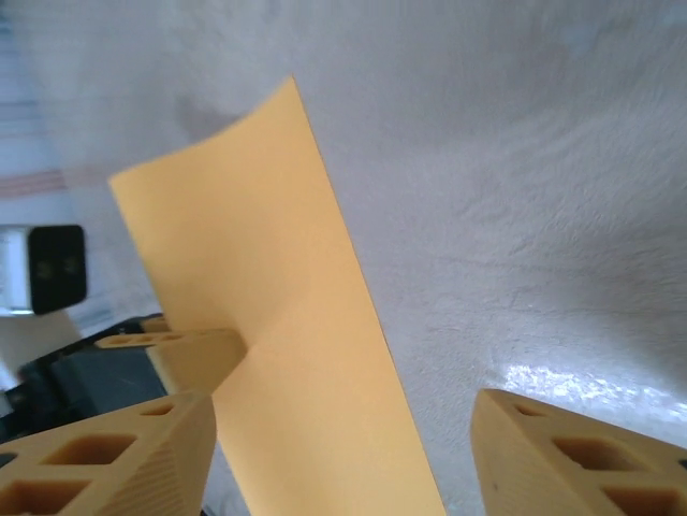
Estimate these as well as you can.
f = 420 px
fingertips to the thin bright orange paper sheet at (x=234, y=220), forward component along the approach axis only? 0.108 m
In the image from the wrist camera, what shift lines the gripper up on the thin bright orange paper sheet? left: 0.050 m / up: 0.000 m
